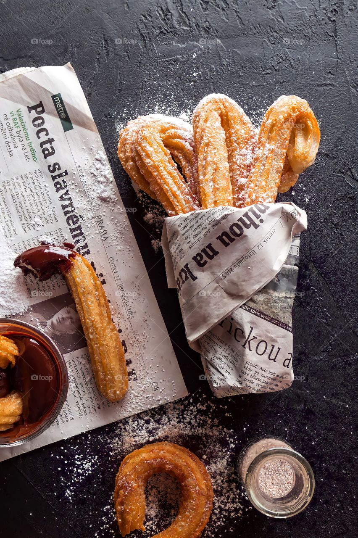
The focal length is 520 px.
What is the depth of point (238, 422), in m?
0.402
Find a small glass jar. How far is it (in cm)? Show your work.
Pixel: (275, 477)
Edge pixels: (250, 443), (300, 510)
Apparent size = √((300 − 250)² + (510 − 443)²) = 84 px
Physical size ≈ 6.0 cm
Distance = focal length × physical size / apparent size = 520 × 6.0 / 84 = 37.1 cm
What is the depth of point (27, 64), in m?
0.415
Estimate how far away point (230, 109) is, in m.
0.378
